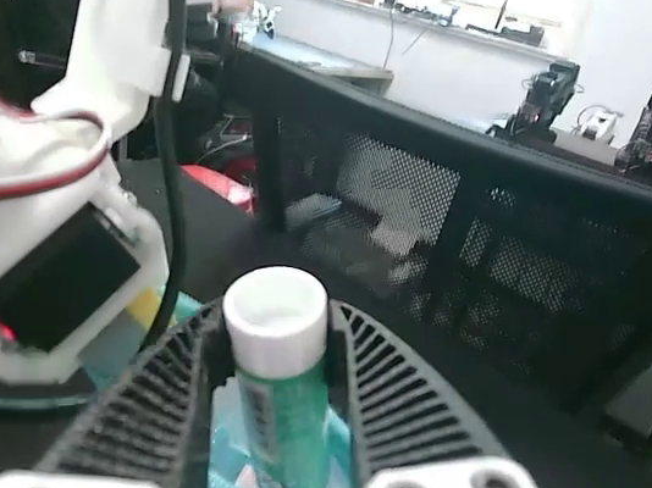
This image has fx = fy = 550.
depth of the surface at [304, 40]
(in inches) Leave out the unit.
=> 93.2
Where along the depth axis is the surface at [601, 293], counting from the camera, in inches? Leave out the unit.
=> 18.5
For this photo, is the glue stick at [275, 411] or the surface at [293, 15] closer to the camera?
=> glue stick at [275, 411]
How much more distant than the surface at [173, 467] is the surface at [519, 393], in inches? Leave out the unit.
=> 15.7
